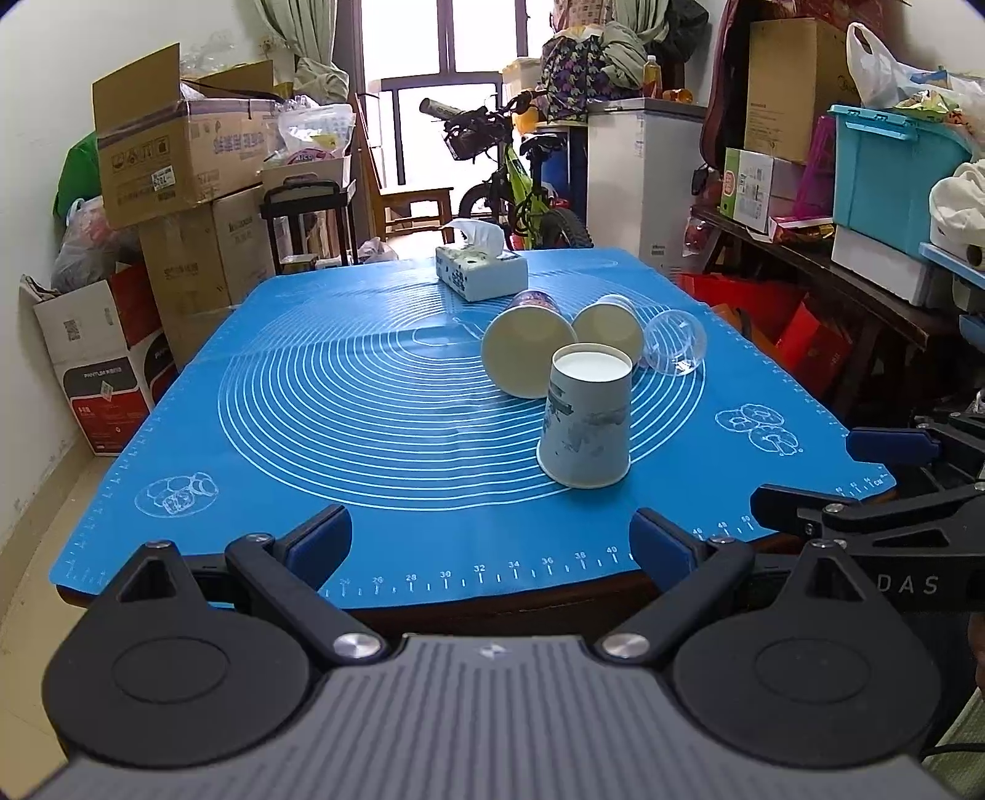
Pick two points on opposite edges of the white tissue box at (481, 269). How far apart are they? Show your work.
Real span ≈ 6.7 cm
Edges: (481, 250), (482, 300)
Span in the image = sqrt((482 - 481)^2 + (300 - 250)^2) = 50 px
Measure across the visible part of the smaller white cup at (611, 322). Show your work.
Real span ≈ 6.0 cm
Edges: (582, 310), (643, 336)
Span in the image = sqrt((643 - 582)^2 + (336 - 310)^2) = 66 px
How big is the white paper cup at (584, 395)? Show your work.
Real span ≈ 9.6 cm
Edges: (582, 488), (586, 343)
Span in the image = sqrt((586 - 582)^2 + (488 - 343)^2) = 145 px
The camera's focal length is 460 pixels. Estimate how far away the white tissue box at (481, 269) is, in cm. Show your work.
Depth = focal length * real span / span in the image = 460 * 6.7 / 50 = 61.6 cm
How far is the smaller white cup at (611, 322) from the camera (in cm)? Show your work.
Depth = focal length * real span / span in the image = 460 * 6.0 / 66 = 41.8 cm
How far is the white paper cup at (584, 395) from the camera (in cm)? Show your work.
Depth = focal length * real span / span in the image = 460 * 9.6 / 145 = 30.5 cm
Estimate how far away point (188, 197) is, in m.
0.70
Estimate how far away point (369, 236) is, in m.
2.06
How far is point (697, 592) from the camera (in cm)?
7.2
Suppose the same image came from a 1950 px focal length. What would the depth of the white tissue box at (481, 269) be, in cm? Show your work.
Depth = focal length * real span / span in the image = 1950 * 6.7 / 50 = 261.3 cm
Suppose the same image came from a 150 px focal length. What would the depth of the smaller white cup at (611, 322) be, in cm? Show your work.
Depth = focal length * real span / span in the image = 150 * 6.0 / 66 = 13.6 cm
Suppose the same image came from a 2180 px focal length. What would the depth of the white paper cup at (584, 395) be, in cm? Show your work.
Depth = focal length * real span / span in the image = 2180 * 9.6 / 145 = 144.3 cm
